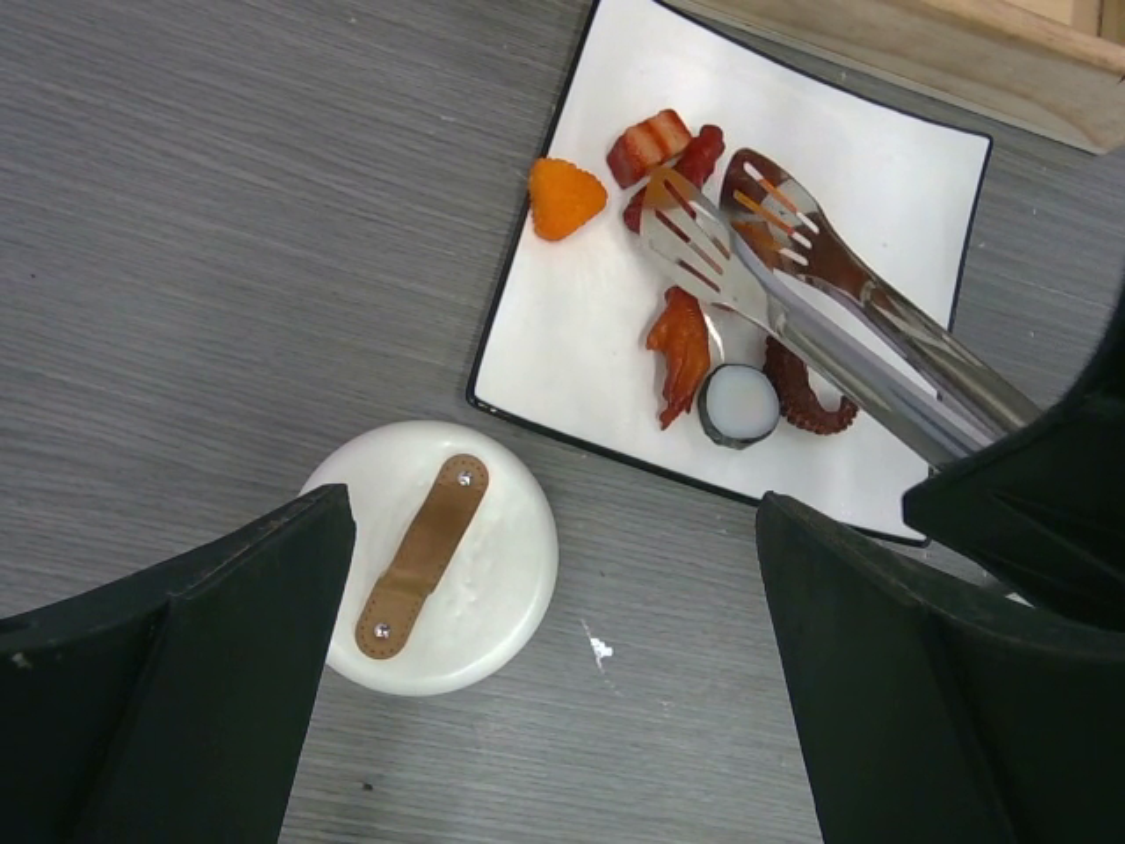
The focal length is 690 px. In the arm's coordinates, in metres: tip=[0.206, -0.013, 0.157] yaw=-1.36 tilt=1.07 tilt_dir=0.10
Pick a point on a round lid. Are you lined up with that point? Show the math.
Round lid: at (486, 607)
Going straight down, the gripper lands at: (491, 522)
Error right in the image ≈ -0.001 m
Error up in the image ≈ -0.033 m
Image right, in the arm's axes = (cos(yaw), sin(yaw)) = (cos(-1.36), sin(-1.36)) = (0.209, -0.978)
Image up, in the arm's axes = (-sin(yaw), cos(yaw)) = (0.978, 0.209)
Move = error right × image right + error up × image up = -0.001 × (0.209, -0.978) + (-0.033) × (0.978, 0.209) = (-0.032, -0.006) m
New position = tip + move = (0.206, -0.013) + (-0.032, -0.006) = (0.174, -0.019) m
Distance to move = √((-0.032)² + (-0.006)²) = 0.033 m
Lined up (within 0.02 m)? 0.033 ≥ 0.02, so no
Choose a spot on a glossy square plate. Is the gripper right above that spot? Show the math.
Glossy square plate: at (565, 368)
Going straight down, the gripper lands at: (491, 522)
Error right in the image ≈ 0.029 m
Error up in the image ≈ 0.065 m
Image right, in the arm's axes = (cos(yaw), sin(yaw)) = (cos(-1.36), sin(-1.36)) = (0.209, -0.978)
Image up, in the arm's axes = (-sin(yaw), cos(yaw)) = (0.978, 0.209)
Move = error right × image right + error up × image up = 0.029 × (0.209, -0.978) + 0.065 × (0.978, 0.209) = (0.070, -0.015) m
New position = tip + move = (0.206, -0.013) + (0.070, -0.015) = (0.276, -0.028) m
Distance to move = √(0.070² + (-0.015)²) = 0.072 m
Lined up (within 0.02 m)? 0.072 ≥ 0.02, so no
